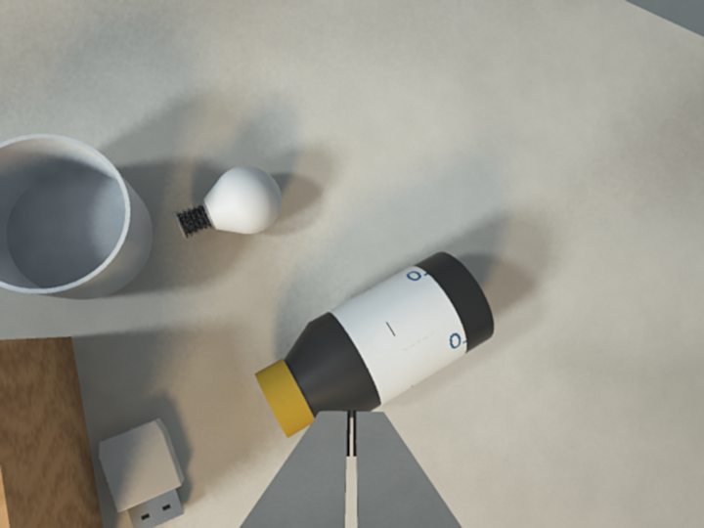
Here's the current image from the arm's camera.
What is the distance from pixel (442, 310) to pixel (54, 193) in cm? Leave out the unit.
17
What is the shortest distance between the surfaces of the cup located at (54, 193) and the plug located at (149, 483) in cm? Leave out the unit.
6
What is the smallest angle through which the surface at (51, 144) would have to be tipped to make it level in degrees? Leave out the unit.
90
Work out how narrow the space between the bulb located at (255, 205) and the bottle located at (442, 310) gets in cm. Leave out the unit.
5
